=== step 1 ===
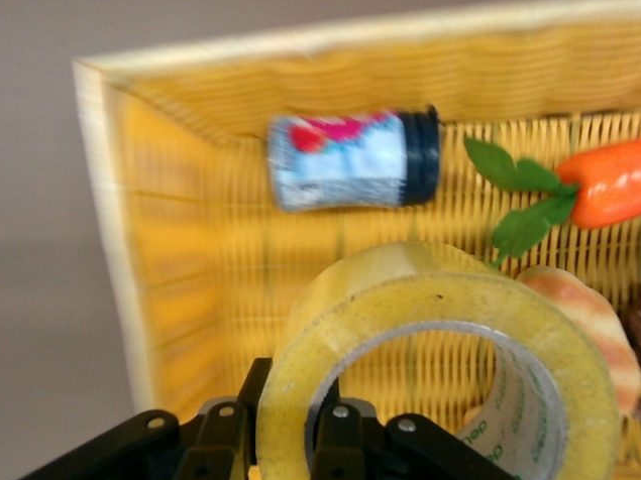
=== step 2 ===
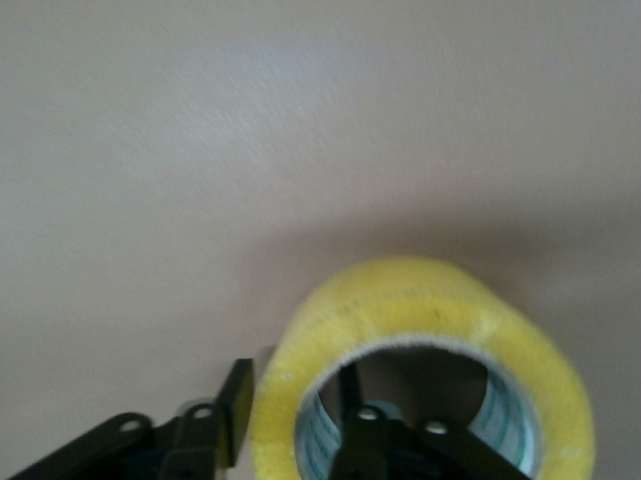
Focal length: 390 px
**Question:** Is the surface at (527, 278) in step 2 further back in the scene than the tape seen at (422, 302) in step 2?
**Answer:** Yes

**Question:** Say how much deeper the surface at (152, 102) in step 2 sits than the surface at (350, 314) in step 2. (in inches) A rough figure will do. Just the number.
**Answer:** 2

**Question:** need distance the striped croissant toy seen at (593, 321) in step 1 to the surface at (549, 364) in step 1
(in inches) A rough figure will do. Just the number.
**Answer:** 5

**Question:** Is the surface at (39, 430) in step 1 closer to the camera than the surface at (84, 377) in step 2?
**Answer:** No

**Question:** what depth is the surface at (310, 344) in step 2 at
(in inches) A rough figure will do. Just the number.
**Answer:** 5

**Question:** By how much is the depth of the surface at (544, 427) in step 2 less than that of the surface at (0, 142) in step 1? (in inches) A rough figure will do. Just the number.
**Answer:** 5

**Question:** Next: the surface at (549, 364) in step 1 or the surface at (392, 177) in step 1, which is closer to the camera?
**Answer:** surface at (549, 364) in step 1

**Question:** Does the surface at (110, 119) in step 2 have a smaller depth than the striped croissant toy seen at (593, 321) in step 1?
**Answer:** Yes

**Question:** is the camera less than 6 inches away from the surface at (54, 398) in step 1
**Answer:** No

